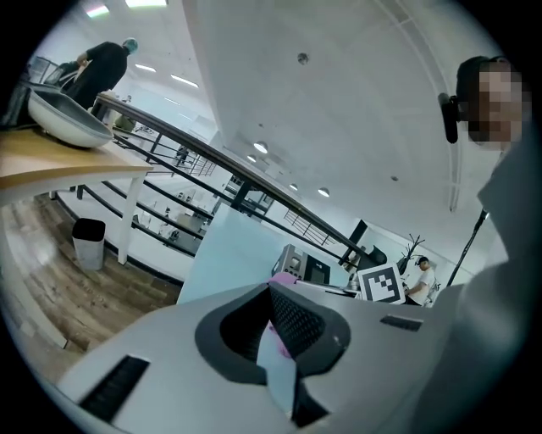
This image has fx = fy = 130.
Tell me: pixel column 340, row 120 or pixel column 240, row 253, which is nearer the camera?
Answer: Pixel column 240, row 253, I think.
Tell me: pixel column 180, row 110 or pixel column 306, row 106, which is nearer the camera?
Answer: Pixel column 306, row 106, I think.
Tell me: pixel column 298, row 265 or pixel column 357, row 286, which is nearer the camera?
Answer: Pixel column 357, row 286, I think.
